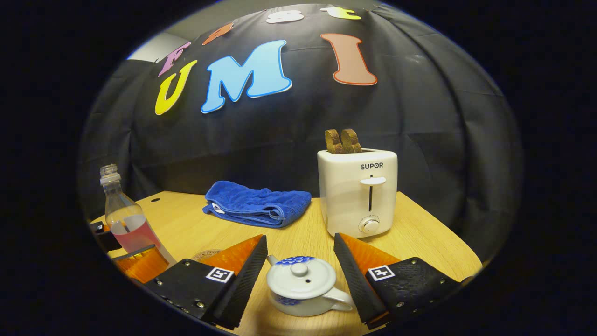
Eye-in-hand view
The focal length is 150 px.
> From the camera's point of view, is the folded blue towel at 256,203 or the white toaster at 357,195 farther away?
The folded blue towel.
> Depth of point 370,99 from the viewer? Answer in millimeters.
375 mm.
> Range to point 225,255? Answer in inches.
3.5 in.
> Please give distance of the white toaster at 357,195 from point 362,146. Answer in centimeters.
26.5 cm.
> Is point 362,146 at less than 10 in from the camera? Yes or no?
No.
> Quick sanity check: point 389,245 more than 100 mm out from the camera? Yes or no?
Yes.
